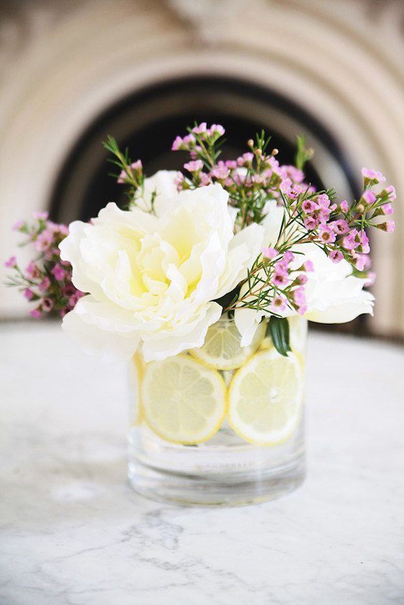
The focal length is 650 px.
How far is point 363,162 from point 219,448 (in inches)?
84.2

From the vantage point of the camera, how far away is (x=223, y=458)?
1.79 ft

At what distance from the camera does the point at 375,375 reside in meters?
1.03

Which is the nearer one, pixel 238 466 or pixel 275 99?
pixel 238 466

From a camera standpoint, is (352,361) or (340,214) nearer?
(340,214)

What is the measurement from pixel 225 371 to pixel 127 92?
2242 mm

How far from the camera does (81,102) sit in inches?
102

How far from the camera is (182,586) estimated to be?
441 millimetres

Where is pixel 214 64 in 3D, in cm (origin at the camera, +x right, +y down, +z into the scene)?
(5, -93, 254)

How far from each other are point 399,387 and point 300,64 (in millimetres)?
1839

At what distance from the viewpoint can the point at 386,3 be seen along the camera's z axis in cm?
239

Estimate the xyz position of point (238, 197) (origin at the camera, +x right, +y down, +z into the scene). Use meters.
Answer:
(0.03, -0.09, 0.58)

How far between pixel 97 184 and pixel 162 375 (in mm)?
2248

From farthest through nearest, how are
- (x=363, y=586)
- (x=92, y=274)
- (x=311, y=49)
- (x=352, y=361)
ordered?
(x=311, y=49)
(x=352, y=361)
(x=92, y=274)
(x=363, y=586)

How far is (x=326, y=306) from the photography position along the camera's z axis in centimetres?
54

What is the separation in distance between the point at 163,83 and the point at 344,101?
707mm

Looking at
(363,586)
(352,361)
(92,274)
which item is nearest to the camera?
(363,586)

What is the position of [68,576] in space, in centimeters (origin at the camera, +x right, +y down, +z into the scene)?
(-9, 19, 45)

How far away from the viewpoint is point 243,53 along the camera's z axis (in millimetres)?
2531

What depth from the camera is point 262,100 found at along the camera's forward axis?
2.55m

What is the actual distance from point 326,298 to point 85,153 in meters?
2.26

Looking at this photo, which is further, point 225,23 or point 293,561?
point 225,23

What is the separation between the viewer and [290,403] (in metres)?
0.57
